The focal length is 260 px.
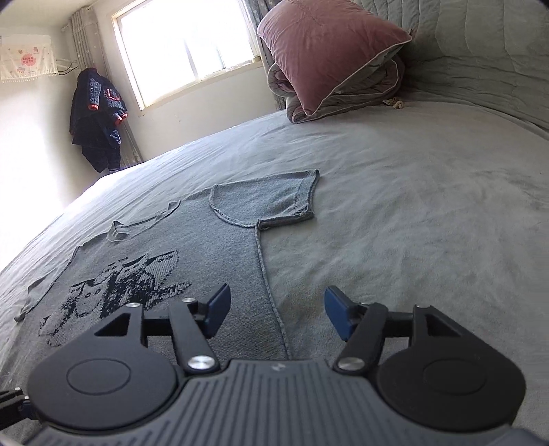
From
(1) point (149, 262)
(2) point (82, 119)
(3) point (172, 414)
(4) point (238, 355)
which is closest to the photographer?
(3) point (172, 414)

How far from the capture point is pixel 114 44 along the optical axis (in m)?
1.785

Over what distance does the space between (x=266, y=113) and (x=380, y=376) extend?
8.393 ft

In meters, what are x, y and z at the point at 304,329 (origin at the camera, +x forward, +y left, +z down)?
(0.159, -0.018, 0.068)

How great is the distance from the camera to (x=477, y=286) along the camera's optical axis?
13.2 cm

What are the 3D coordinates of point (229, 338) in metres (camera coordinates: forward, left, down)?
(0.169, 0.034, 0.080)

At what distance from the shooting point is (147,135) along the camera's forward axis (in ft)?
7.778

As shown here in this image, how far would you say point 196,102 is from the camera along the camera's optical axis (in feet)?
7.396

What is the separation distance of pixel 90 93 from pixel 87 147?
54.3cm

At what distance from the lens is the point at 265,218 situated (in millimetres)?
318

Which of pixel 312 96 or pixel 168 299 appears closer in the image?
pixel 168 299

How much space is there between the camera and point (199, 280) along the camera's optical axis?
238mm

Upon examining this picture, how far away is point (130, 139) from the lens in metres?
2.316

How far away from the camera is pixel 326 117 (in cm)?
80.0

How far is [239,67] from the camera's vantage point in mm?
2121

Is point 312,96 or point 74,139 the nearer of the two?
point 312,96

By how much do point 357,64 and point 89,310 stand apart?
0.803 metres

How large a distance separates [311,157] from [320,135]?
0.525 ft

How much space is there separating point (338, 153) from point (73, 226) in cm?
88.0

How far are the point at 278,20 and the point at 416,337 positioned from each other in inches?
40.13

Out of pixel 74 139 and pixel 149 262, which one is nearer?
pixel 149 262

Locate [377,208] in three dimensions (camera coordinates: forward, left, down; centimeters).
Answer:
(25.7, -10.7, -2.0)

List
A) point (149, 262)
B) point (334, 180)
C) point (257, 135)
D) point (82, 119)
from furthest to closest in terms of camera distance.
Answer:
point (82, 119) > point (257, 135) > point (334, 180) > point (149, 262)
